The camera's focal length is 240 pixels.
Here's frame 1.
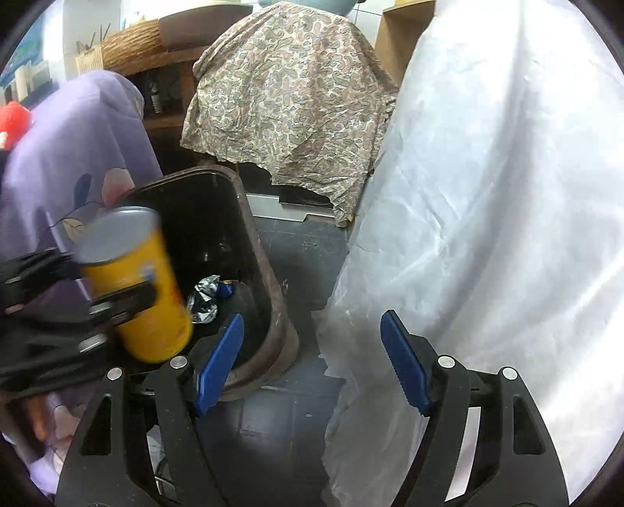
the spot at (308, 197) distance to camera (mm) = 915
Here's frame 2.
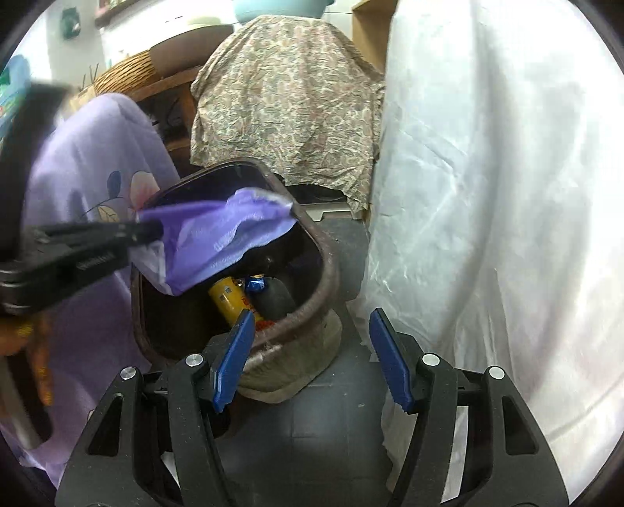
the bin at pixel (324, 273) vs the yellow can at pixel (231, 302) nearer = bin
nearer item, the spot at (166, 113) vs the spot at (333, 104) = spot at (333, 104)
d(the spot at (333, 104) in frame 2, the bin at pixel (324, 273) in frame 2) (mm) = 598
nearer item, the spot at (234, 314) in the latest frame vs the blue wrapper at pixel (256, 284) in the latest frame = spot at (234, 314) in the latest frame
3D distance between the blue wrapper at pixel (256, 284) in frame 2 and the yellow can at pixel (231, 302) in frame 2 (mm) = 94
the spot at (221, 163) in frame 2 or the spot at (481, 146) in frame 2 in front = spot at (481, 146) in frame 2
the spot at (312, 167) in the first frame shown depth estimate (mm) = 731
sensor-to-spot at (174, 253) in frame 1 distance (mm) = 437
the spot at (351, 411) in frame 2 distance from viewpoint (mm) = 538
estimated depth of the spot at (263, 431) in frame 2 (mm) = 511
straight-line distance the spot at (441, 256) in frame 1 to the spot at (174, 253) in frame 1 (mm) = 470
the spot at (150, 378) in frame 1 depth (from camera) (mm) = 64
